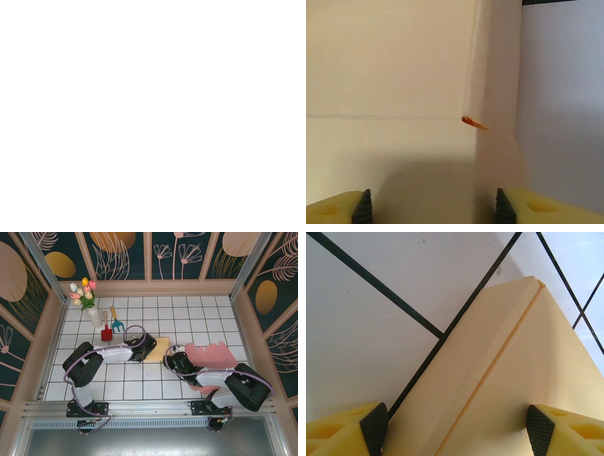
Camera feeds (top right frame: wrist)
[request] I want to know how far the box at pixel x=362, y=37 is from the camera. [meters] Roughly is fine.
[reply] 0.11 m
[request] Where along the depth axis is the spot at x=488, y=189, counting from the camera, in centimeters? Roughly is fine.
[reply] 10 cm
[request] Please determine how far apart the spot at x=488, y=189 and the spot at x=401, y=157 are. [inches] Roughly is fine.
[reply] 1 in
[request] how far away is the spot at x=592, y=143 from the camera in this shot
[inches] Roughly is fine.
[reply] 5 in
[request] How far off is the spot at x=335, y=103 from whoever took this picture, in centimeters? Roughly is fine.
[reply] 11 cm
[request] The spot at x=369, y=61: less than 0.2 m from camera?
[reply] Yes
